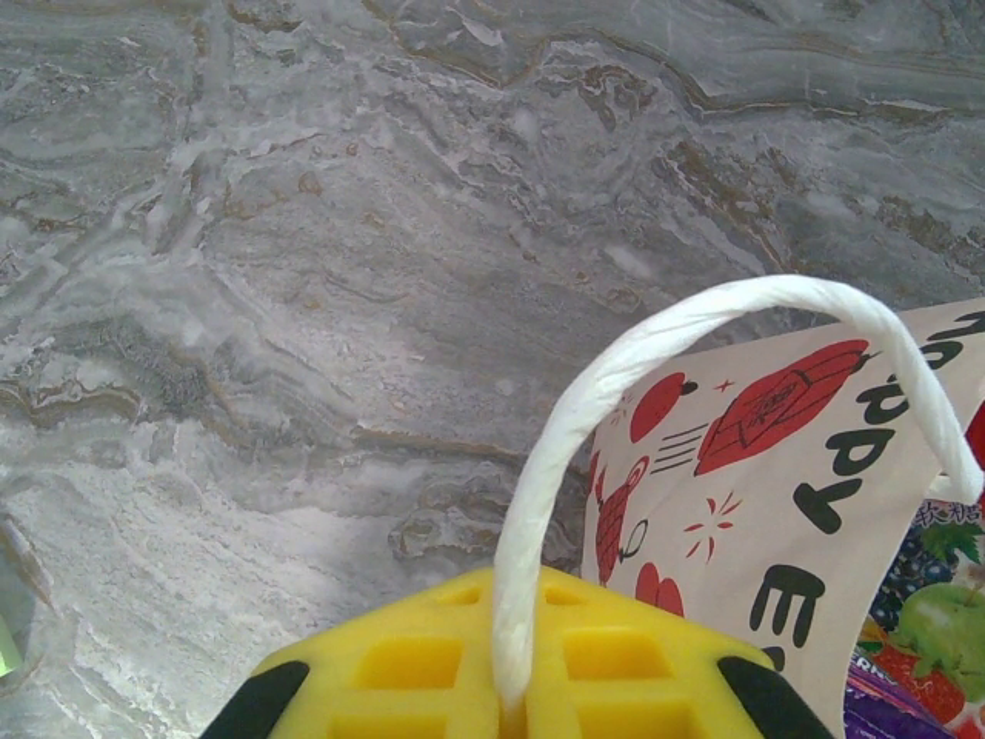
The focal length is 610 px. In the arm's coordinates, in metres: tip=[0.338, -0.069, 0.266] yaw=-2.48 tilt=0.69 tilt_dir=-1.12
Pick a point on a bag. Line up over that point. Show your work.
Bag: at (764, 470)
Spot straight below the gripper: (432, 533)
Error right in the image ≈ 0.066 m
Error up in the image ≈ 0.022 m
Image right, in the arm's axes = (cos(yaw), sin(yaw)) = (cos(-2.48), sin(-2.48)) = (-0.789, -0.614)
Image up, in the arm's axes = (-sin(yaw), cos(yaw)) = (0.614, -0.789)
Move = error right × image right + error up × image up = 0.066 × (-0.789, -0.614) + 0.022 × (0.614, -0.789) = (-0.039, -0.058) m
Target = tip + move = (0.338, -0.069) + (-0.039, -0.058) = (0.299, -0.127) m
Length of the move = √((-0.039)² + (-0.058)²) = 0.070 m
Lined up before the move (within 0.02 m)? 0.070 ≥ 0.02, so no
